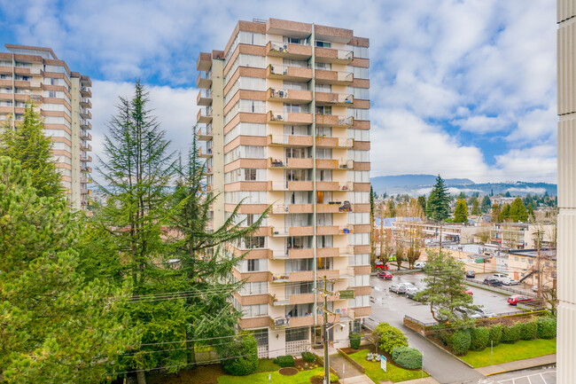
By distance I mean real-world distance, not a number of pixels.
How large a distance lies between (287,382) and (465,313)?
15660mm

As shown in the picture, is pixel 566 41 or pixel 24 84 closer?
pixel 566 41

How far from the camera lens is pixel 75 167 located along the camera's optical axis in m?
48.1

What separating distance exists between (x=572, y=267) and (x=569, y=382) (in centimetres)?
150

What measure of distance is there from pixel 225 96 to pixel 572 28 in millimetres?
30494

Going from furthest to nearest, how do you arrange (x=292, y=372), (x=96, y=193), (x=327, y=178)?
(x=327, y=178) → (x=292, y=372) → (x=96, y=193)

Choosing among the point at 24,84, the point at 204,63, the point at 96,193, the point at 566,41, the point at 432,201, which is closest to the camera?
the point at 566,41

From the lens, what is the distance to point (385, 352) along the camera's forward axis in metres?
26.9

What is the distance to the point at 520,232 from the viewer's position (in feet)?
233

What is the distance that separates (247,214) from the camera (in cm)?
2731

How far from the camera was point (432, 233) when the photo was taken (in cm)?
7794

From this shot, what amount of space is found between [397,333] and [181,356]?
1597cm

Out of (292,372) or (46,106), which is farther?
(46,106)

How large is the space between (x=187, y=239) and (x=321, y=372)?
12.9m

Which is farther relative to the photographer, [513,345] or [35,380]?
[513,345]

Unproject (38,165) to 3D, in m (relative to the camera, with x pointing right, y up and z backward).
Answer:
(-16.48, 1.76, -23.33)

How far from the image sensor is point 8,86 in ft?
136

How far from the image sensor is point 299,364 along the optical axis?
1010 inches

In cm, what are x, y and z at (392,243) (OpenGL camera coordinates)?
(1969, -972, -6675)

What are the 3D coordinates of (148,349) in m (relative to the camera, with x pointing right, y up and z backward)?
(-7.47, -8.44, -18.89)

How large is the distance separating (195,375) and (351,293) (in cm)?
1252

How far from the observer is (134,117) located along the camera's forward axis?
64.7 ft

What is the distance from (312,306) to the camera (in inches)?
1095
